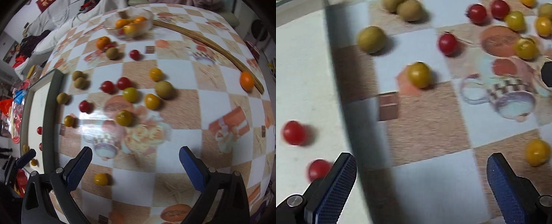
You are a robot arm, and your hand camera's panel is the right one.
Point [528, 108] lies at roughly 0.185 meters from the camera.
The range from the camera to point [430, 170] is 0.173 meters.
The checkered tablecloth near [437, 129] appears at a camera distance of 0.184 meters.
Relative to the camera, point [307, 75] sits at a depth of 0.204 meters.
